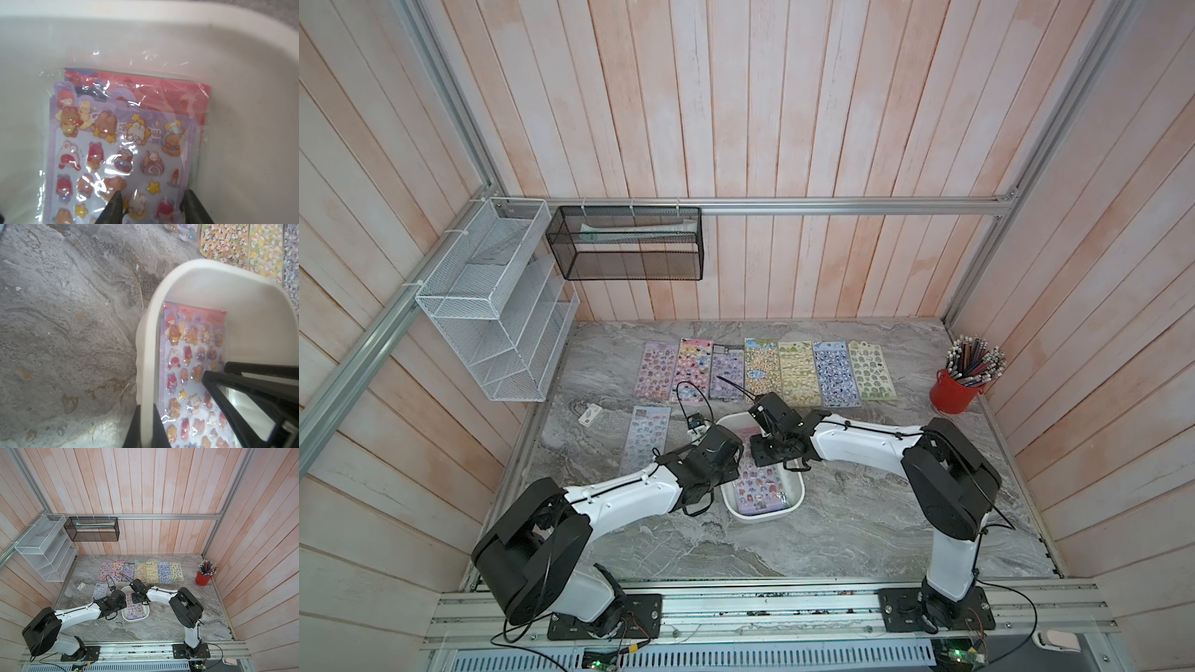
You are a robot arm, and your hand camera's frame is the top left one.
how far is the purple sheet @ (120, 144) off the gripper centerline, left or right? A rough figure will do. 1in to the left
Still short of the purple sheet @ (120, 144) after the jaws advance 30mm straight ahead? No
